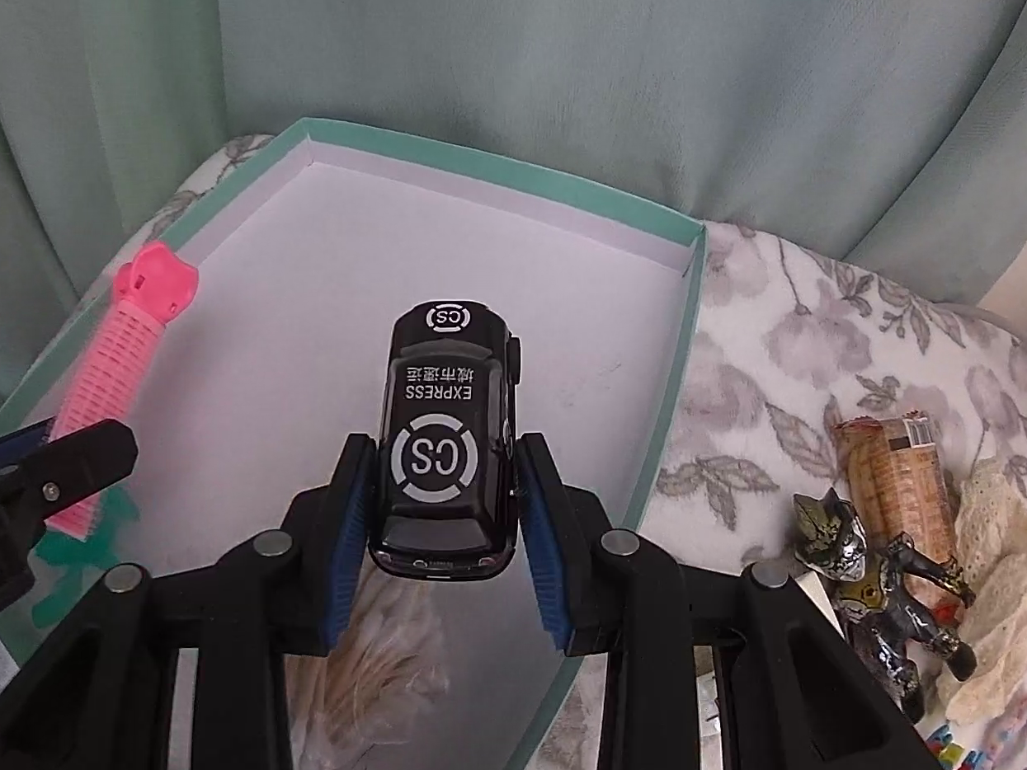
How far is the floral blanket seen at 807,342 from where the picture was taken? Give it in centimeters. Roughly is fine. 20 centimeters
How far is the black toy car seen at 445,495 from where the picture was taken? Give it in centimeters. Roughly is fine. 9 centimeters
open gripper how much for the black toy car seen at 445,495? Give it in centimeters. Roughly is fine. 3 centimeters
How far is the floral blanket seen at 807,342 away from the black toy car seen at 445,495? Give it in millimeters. 204 millimeters
